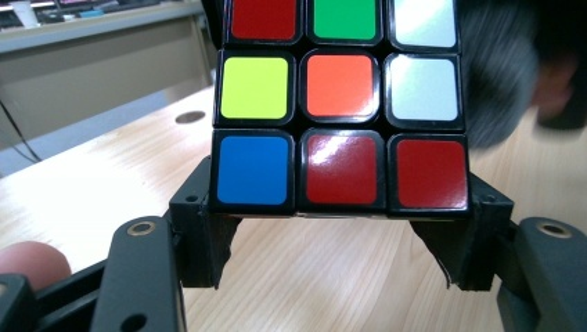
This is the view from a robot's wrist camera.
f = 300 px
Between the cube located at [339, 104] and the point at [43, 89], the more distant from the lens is the point at [43, 89].
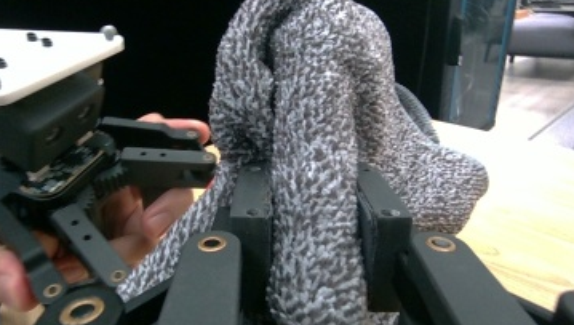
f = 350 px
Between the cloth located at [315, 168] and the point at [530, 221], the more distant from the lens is the point at [530, 221].
